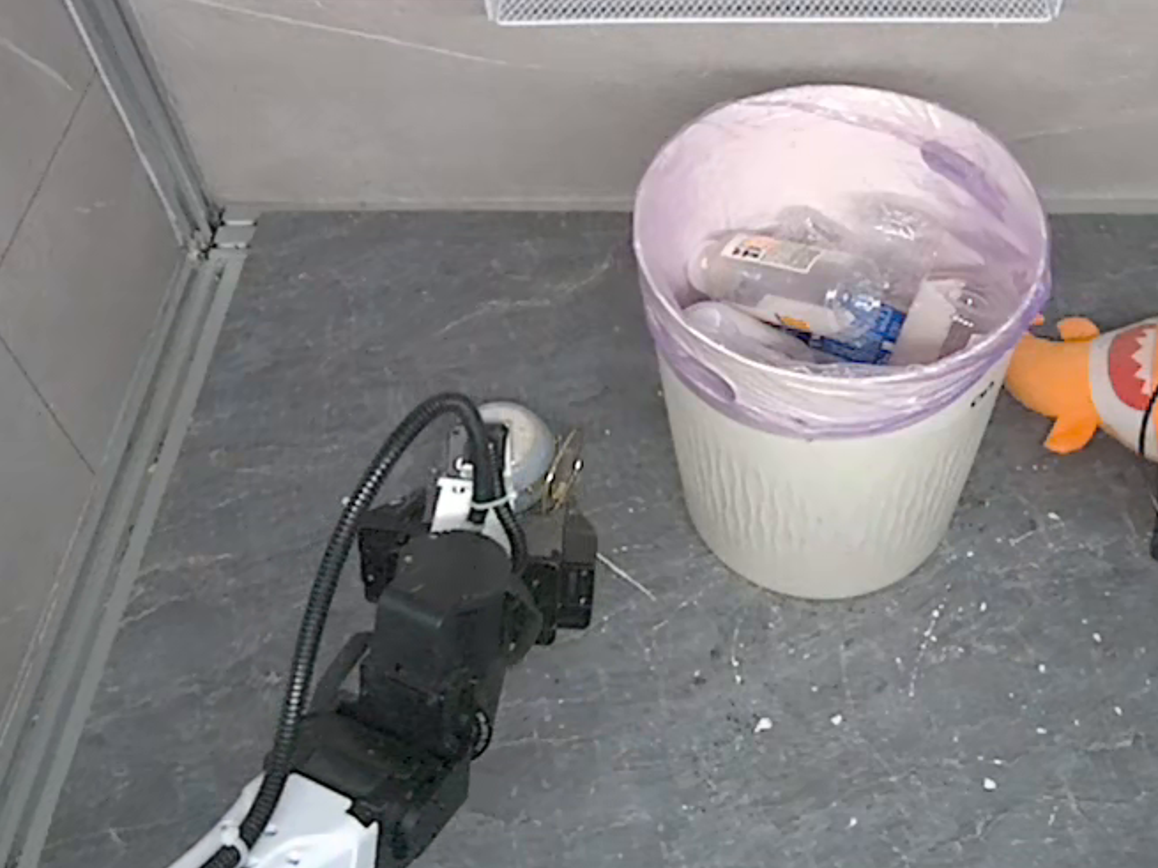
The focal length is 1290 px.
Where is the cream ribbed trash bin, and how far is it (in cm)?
(787, 510), 86.4 cm
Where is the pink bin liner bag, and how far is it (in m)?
(817, 262), 0.849 m
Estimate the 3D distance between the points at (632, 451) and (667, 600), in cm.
14.1
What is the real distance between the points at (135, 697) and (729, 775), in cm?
43.4
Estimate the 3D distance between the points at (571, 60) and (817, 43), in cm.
21.6
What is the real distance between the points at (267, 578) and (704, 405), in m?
0.413
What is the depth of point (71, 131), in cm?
106.0
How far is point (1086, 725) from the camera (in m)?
0.915
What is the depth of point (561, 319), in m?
1.156
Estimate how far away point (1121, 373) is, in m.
1.011
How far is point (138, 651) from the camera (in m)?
0.963
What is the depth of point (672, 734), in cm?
91.0
